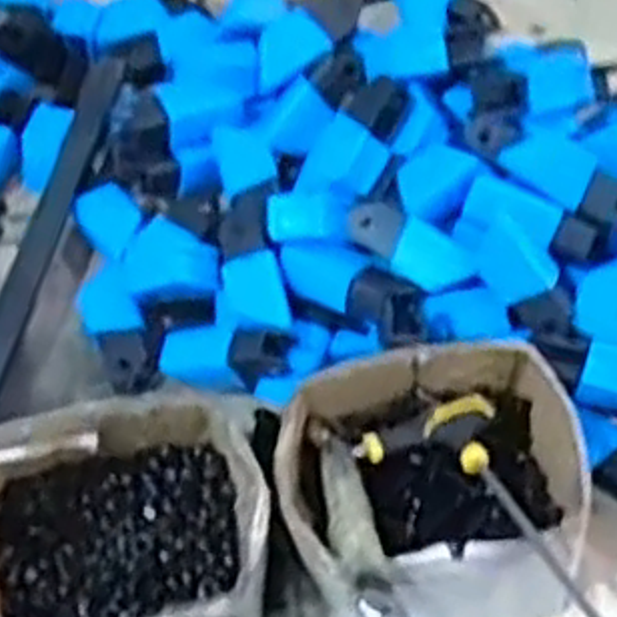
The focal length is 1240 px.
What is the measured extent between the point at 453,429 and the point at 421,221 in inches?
5.55

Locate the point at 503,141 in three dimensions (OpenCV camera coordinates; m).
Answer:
(0.120, -0.103, 0.762)

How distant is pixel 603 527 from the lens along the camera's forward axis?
0.697 meters

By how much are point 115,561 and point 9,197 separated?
27.1 centimetres

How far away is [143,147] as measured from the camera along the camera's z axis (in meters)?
0.807

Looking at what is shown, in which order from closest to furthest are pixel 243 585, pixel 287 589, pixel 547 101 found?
pixel 243 585
pixel 287 589
pixel 547 101

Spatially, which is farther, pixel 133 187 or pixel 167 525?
pixel 133 187

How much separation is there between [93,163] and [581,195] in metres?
0.320

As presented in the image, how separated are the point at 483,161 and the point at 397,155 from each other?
5.3cm

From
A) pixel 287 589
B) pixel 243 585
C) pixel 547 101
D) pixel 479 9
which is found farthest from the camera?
pixel 479 9

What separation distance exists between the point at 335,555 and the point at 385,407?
117 millimetres

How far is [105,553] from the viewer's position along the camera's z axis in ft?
2.250

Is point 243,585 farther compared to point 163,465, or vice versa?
point 163,465

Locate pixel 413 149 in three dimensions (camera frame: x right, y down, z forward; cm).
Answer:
(6.5, -9.7, 76.3)

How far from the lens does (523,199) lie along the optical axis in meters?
0.735

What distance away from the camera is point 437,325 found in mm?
724

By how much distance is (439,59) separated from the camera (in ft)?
2.585

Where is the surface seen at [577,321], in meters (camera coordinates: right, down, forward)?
(0.158, 0.007, 0.720)

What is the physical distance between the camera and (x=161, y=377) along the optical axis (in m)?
0.752

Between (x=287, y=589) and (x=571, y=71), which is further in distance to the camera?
(x=571, y=71)

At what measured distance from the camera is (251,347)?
27.95 inches

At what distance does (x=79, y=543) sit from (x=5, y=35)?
1.179 ft

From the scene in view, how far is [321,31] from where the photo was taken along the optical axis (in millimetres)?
819
